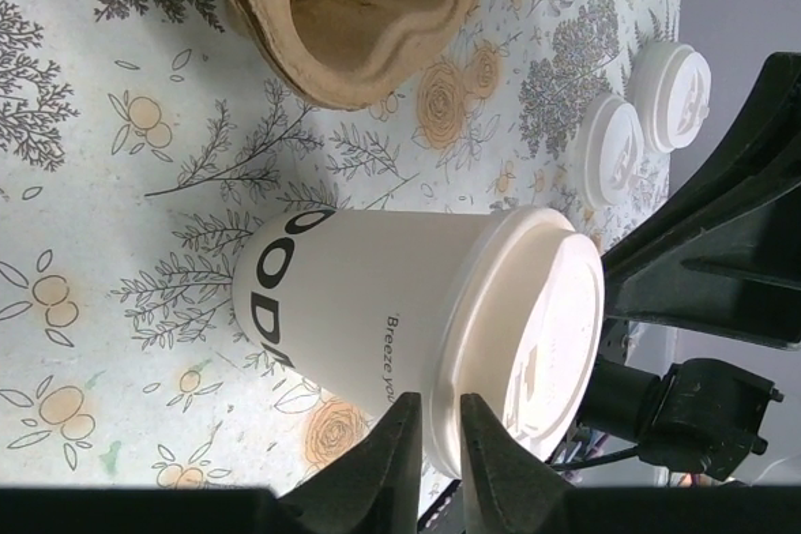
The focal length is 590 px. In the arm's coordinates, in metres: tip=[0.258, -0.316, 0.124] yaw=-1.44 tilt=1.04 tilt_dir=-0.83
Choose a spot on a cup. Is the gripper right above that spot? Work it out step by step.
Cup: pixel (442, 305)
Spot straight below the gripper: (428, 391)
Offset right in the picture ≈ 0.010 m
Offset up in the picture ≈ 0.020 m
Picture right, in the arm's axes = (cos(yaw), sin(yaw)) = (cos(-1.44), sin(-1.44)) = (0.130, -0.991)
Picture up, in the arm's axes = (-sin(yaw), cos(yaw)) = (0.991, 0.130)
Move = offset right × picture right + offset up × picture up = 0.010 × (0.130, -0.991) + 0.020 × (0.991, 0.130) = (0.021, -0.007) m
New position = tip + move = (0.258, -0.316) + (0.021, -0.007) = (0.279, -0.323) m
Length of the move = √(0.021² + (-0.007)²) = 0.022 m
Lined up (within 0.02 m)? 0.022 ≥ 0.02, so no
